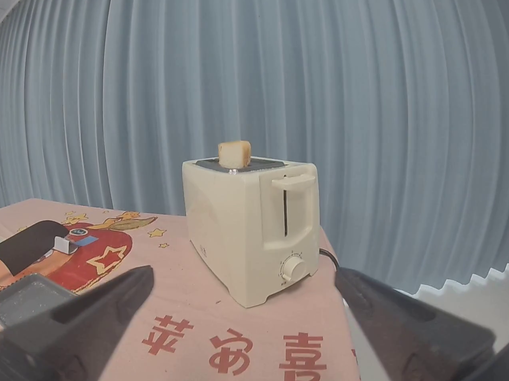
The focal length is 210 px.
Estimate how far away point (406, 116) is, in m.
0.79
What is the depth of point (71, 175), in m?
1.21
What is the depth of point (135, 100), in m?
1.01
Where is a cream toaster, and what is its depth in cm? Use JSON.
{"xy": [252, 211], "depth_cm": 20.3}
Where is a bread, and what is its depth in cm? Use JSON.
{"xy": [236, 152], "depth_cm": 27.1}
